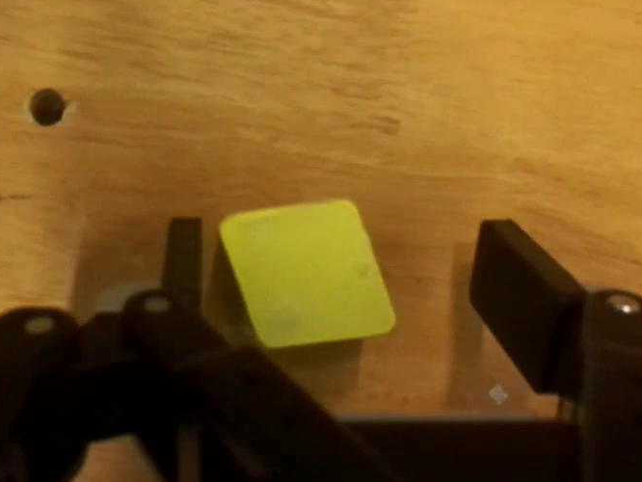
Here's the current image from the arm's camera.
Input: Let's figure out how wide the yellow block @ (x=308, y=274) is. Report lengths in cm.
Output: 3.6 cm.
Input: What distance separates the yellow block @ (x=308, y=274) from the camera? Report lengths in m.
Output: 0.183 m.
